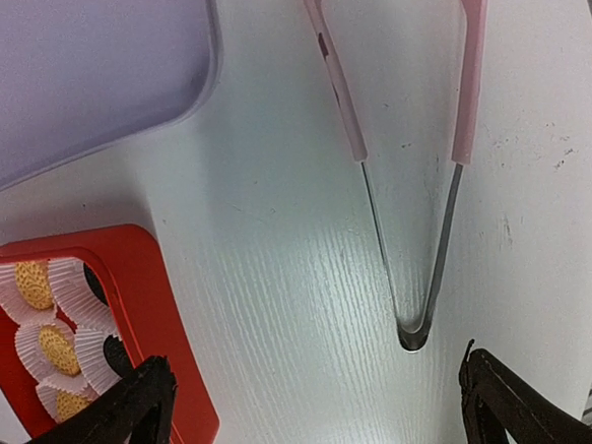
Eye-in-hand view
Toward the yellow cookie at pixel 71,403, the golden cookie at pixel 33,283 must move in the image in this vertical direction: down.
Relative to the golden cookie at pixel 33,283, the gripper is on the right.
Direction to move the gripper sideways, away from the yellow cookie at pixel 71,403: right.
